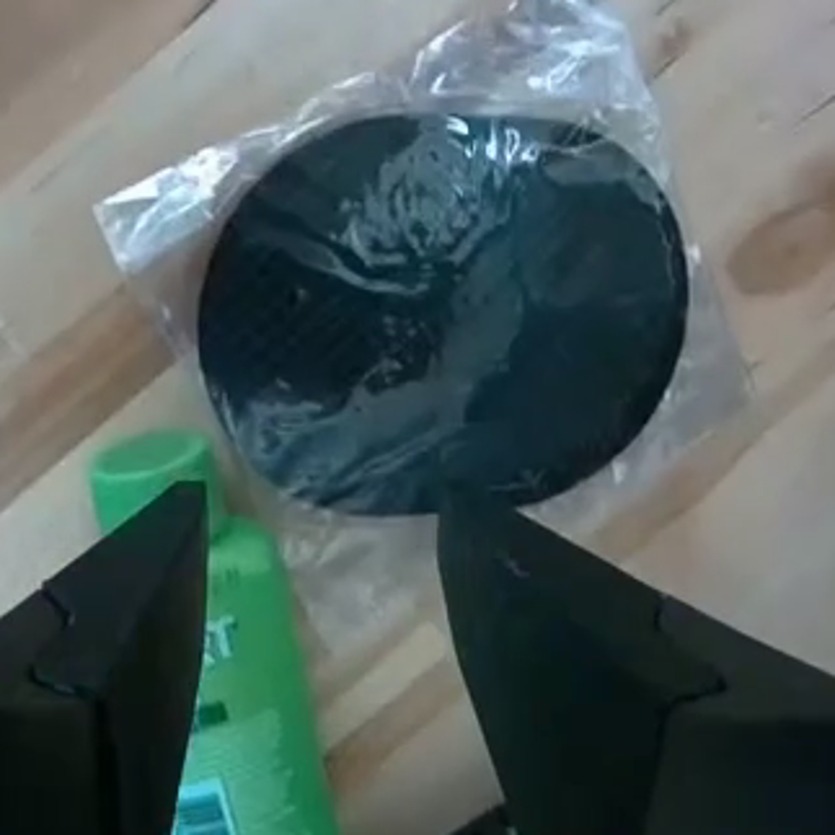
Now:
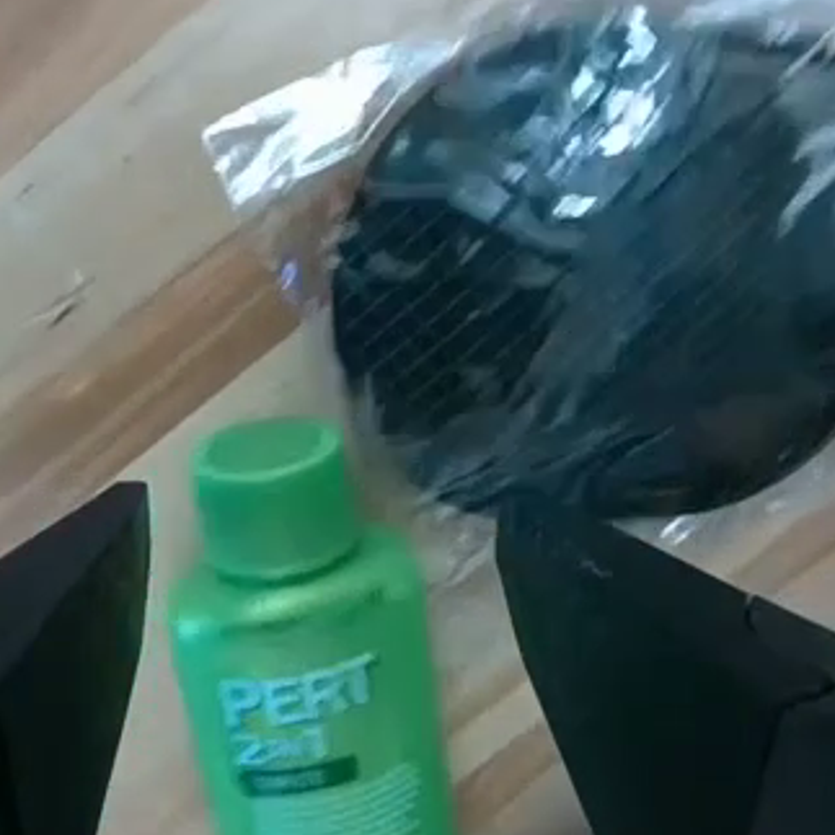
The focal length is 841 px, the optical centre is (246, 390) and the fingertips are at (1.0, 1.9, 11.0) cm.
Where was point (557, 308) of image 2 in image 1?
[383, 342]
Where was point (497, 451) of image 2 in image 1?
[341, 456]
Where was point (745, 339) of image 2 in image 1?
[548, 363]
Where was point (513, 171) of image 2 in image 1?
[338, 234]
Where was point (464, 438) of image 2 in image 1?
[311, 446]
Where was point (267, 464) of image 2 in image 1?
[145, 467]
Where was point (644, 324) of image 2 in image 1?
[464, 353]
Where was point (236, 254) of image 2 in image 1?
[124, 302]
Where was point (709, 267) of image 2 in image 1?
[514, 306]
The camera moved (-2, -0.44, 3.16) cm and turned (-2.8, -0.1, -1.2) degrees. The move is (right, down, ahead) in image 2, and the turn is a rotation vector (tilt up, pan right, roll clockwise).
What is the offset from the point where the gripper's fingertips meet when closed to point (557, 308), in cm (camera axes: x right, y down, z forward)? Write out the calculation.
Same point in image 1: (383, 342)
Lens distortion: small
Corrected for the turn = (383, 342) rotated by (2.8, 0.1, 1.2) degrees = (386, 304)
Disparity in x = 386 - 557 = -171 px
Pixels from centre = 386 - 246 = 140 px
Depth = (focal length * move right - pixels from centre * move ahead) / disparity = (841 * (-2) - 140 * 3.16) / (-171) = (-1682 - 442.4) / (-171) = -2124.4 / (-171) = 12.4 cm
Right of the camera = (x - centre x) * depth / focal length = (557 - 246) * 12.4 / 841 = 4.6 cm
Down from the camera = (y - centre y) * depth / focal length = (308 - 390) * 12.4 / 841 = -1.2 cm
From the fingertips = (right, down, depth) - fingertips = (4.6, -1.2, 12.4) - (1.0, 1.9, 11.0) = (3.6, -3.1, 1.4) cm
Between the fingers? no
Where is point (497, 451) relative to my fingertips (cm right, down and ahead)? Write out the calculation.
Same point in image 1: (341, 456)
Lens distortion: small
Corrected for the turn = (341, 456) rotated by (2.8, 0.1, 1.2) degrees = (341, 417)
Disparity in x = 341 - 497 = -156 px
Pixels from centre = 341 - 246 = 95 px
Depth = (focal length * move right - pixels from centre * move ahead) / disparity = (841 * (-2) - 95 * 3.16) / (-156) = (-1682 - 300.2) / (-156) = -1982.2 / (-156) = 12.7 cm
Right of the camera = (x - centre x) * depth / focal length = (497 - 246) * 12.7 / 841 = 3.8 cm
Down from the camera = (y - centre y) * depth / focal length = (451 - 390) * 12.7 / 841 = 0.9 cm
From the fingertips = (right, down, depth) - fingertips = (3.8, 0.9, 12.7) - (1.0, 1.9, 11.0) = (2.8, -1.0, 1.7) cm
Between the fingers? no
